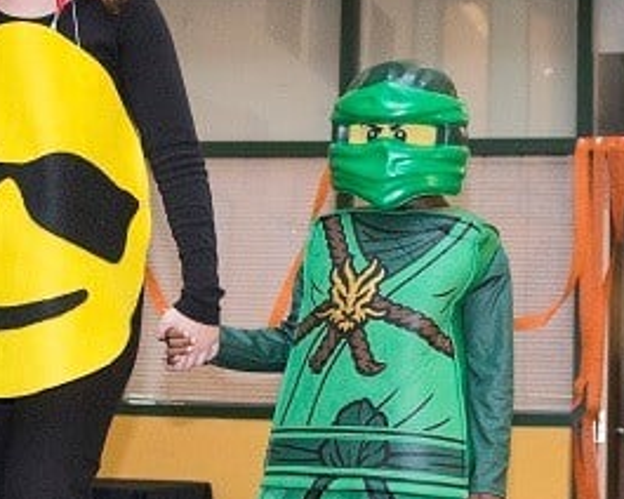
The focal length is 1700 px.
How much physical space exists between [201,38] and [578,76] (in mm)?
1297

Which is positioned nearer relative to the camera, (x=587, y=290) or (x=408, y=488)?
(x=408, y=488)

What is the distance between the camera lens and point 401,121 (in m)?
2.73

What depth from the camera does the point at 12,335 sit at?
91.8 inches

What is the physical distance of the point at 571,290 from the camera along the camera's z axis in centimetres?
548

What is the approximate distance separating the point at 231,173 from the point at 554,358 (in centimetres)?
125

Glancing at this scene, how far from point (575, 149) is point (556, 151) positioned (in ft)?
0.23

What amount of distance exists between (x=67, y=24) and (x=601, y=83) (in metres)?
3.57

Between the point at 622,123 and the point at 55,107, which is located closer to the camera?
the point at 55,107

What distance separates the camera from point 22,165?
7.78 feet

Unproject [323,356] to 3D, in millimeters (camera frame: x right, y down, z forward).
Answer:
(19, 170, 2704)

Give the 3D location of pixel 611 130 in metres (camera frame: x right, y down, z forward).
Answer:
(0.98, -0.39, 5.69)

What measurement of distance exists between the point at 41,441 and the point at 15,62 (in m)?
0.53

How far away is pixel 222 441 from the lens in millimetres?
5611

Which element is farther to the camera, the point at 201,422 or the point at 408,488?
the point at 201,422

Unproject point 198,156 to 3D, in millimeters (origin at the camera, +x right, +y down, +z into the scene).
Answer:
(-168, -138, 2524)

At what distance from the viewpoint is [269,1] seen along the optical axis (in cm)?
591

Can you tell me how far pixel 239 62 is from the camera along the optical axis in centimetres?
591

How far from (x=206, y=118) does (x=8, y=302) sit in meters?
3.59

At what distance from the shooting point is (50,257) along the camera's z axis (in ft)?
7.72

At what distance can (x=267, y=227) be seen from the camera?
18.9 ft
